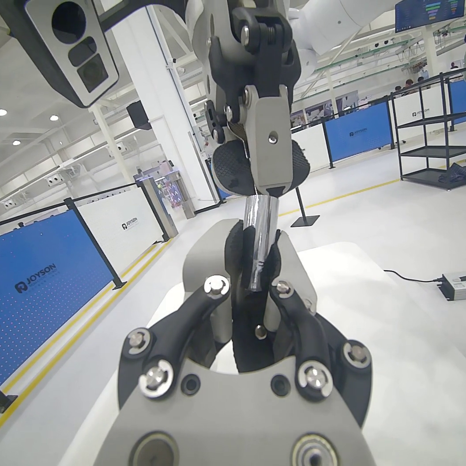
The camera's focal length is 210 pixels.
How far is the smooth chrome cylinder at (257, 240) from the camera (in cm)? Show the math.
Physical size ≈ 5.0 cm
Edge pixels: (253, 290), (262, 195)
Apparent size = sqrt((262 - 253)^2 + (290 - 195)^2) = 95 px
Depth = focal length * physical size / apparent size = 210 * 5.0 / 95 = 11.1 cm
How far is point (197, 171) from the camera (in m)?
4.943
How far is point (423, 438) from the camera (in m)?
0.193
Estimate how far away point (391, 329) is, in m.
0.320
